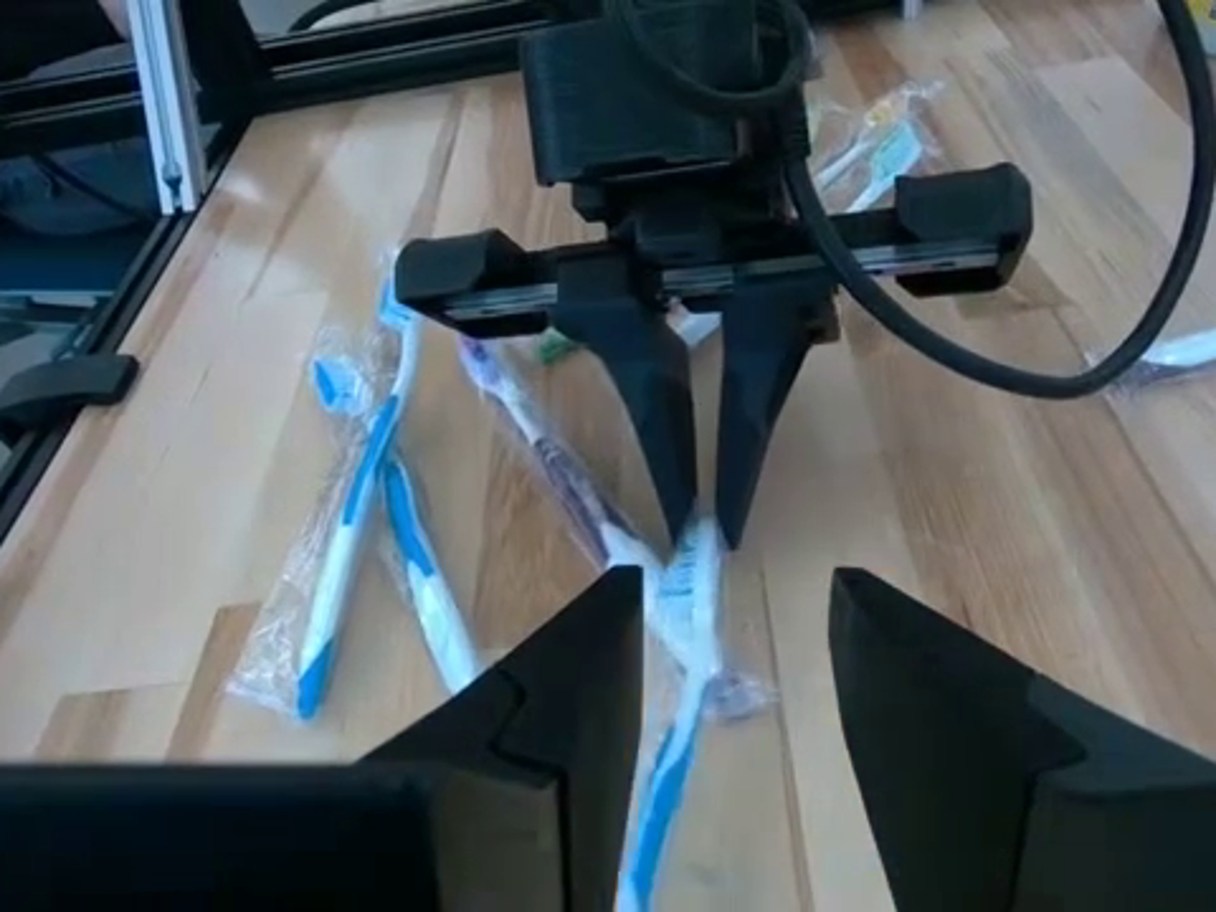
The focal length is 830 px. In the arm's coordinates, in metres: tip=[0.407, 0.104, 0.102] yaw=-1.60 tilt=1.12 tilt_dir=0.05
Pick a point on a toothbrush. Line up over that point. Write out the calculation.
Toothbrush: pixel (317, 649)
Going straight down, the gripper lands at: (783, 871)
Error right in the image: about -0.128 m
Error up in the image: about 0.062 m
Image right, in the arm's axes = (cos(yaw), sin(yaw)) = (cos(-1.60), sin(-1.60)) = (-0.029, -1.000)
Image up, in the arm's axes = (-sin(yaw), cos(yaw)) = (1.000, -0.029)
Move = error right * image right + error up * image up = -0.128 * (-0.029, -1.000) + 0.062 * (1.000, -0.029) = (0.066, 0.126) m
New position = tip + move = (0.407, 0.104) + (0.066, 0.126) = (0.473, 0.230) m
Distance to move = sqrt(0.066^2 + 0.126^2) = 0.142 m
Lined up before moving (within 0.02 m)? 0.142 >= 0.02, so no
